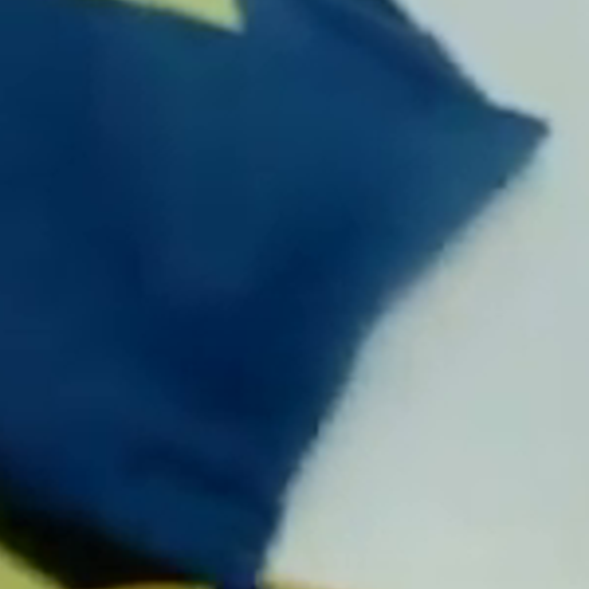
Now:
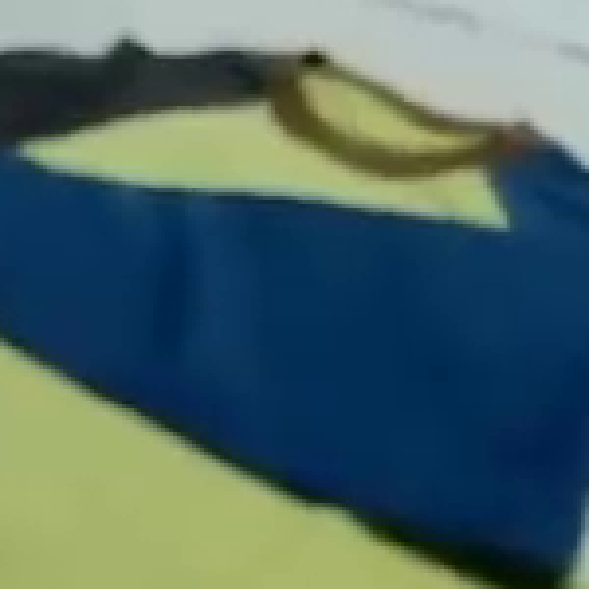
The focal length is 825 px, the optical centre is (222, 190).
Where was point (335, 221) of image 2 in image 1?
out of view
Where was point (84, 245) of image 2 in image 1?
out of view
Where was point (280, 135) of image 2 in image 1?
out of view
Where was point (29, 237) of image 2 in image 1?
out of view
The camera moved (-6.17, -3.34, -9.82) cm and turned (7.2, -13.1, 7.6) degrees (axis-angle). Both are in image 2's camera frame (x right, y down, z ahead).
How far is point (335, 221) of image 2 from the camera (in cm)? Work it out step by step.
Same point in image 1: out of view, so can't triangulate
Estimated depth: about 33.3 cm
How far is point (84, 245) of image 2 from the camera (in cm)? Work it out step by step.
Same point in image 1: out of view, so can't triangulate
Estimated depth: about 33.9 cm
